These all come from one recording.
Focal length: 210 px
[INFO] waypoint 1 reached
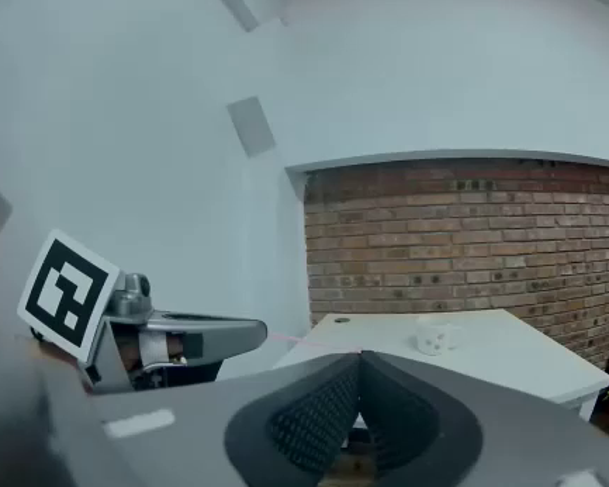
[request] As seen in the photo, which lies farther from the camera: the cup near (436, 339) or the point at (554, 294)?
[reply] The point at (554, 294).
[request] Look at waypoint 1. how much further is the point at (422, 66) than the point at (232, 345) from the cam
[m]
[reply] 0.513 metres.
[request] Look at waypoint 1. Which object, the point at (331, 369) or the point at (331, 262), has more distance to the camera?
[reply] The point at (331, 262).
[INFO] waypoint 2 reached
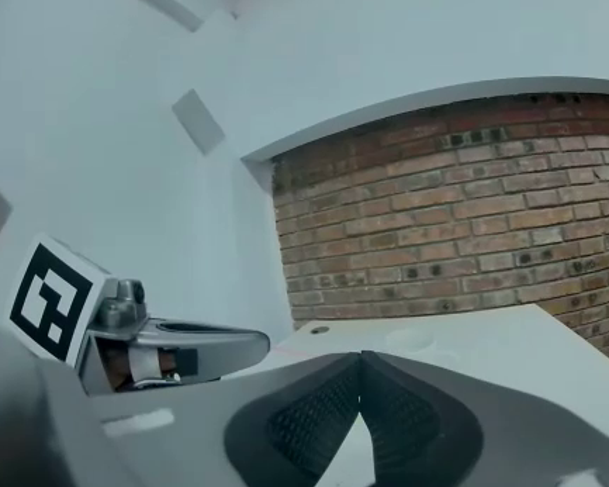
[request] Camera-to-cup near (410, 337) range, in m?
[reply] 0.349 metres.
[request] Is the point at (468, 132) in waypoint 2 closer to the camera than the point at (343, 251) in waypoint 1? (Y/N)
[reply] Y.
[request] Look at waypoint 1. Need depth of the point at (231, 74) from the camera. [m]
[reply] 0.804 metres.
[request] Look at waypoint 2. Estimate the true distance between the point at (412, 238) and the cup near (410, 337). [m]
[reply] 0.372 metres.
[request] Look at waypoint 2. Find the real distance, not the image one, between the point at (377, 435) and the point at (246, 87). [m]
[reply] 1.011 metres.
